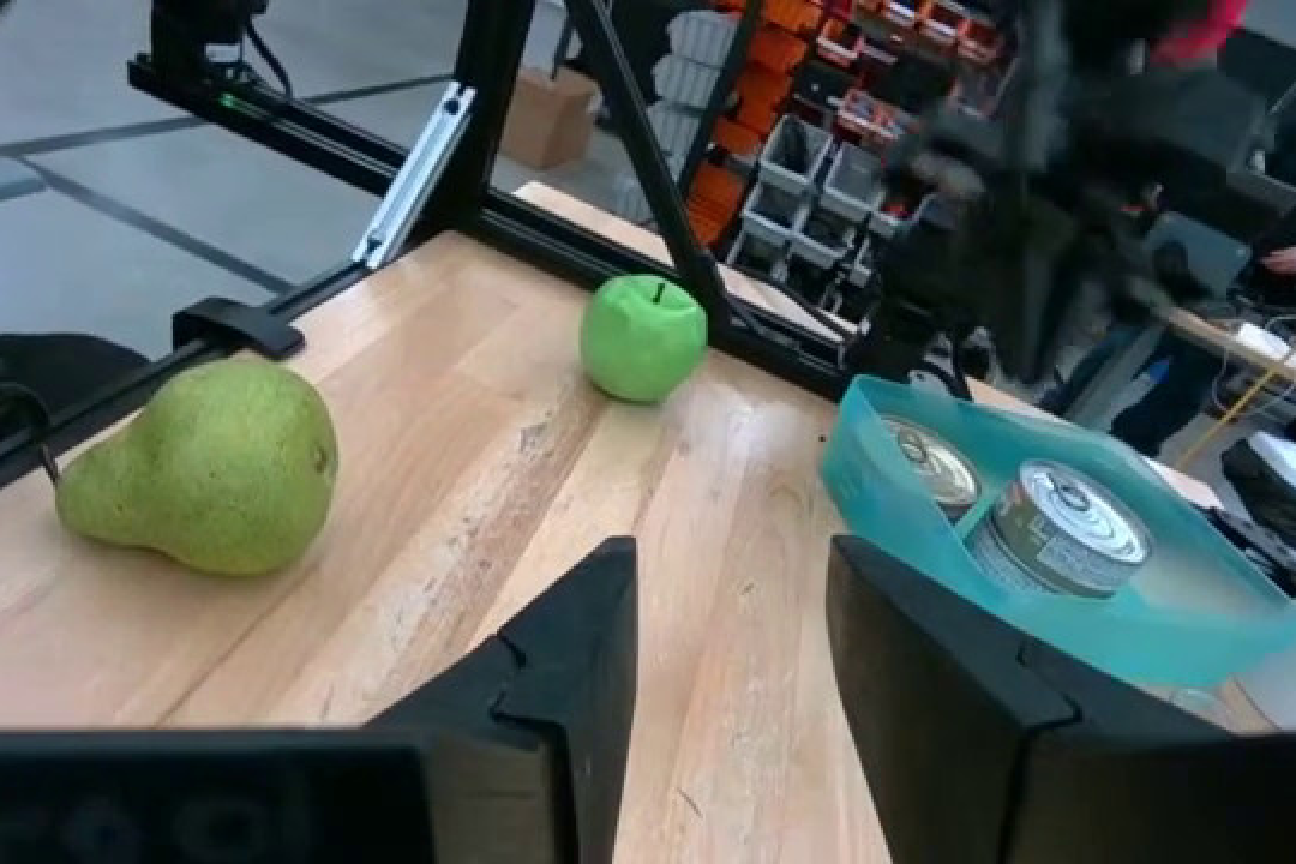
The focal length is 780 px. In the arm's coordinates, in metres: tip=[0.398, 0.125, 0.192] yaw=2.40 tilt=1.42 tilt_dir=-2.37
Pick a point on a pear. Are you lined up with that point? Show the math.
Pear: at (207, 469)
Spot straight below the gripper: below the image
Error right in the image ≈ -0.131 m
Error up in the image ≈ 0.137 m
Image right, in the arm's axes = (cos(yaw), sin(yaw)) = (cos(2.40), sin(2.40)) = (-0.737, 0.675)
Image up, in the arm's axes = (-sin(yaw), cos(yaw)) = (-0.675, -0.737)
Move = error right * image right + error up * image up = -0.131 * (-0.737, 0.675) + 0.137 * (-0.675, -0.737) = (0.004, -0.189) m
New position = tip + move = (0.398, 0.125) + (0.004, -0.189) = (0.402, -0.064) m
Distance to move = sqrt(0.004^2 + (-0.189)^2) = 0.189 m
Lined up (within 0.02 m)? 0.189 >= 0.02, so no
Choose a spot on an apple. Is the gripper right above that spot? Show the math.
Apple: at (644, 337)
Spot straight below the gripper: below the image
Error right in the image ≈ 0.020 m
Error up in the image ≈ 0.352 m
Image right, in the arm's axes = (cos(yaw), sin(yaw)) = (cos(2.40), sin(2.40)) = (-0.737, 0.675)
Image up, in the arm's axes = (-sin(yaw), cos(yaw)) = (-0.675, -0.737)
Move = error right * image right + error up * image up = 0.020 * (-0.737, 0.675) + 0.352 * (-0.675, -0.737) = (-0.252, -0.246) m
New position = tip + move = (0.398, 0.125) + (-0.252, -0.246) = (0.146, -0.121) m
Distance to move = sqrt((-0.252)^2 + (-0.246)^2) = 0.352 m
Lined up (within 0.02 m)? 0.352 >= 0.02, so no
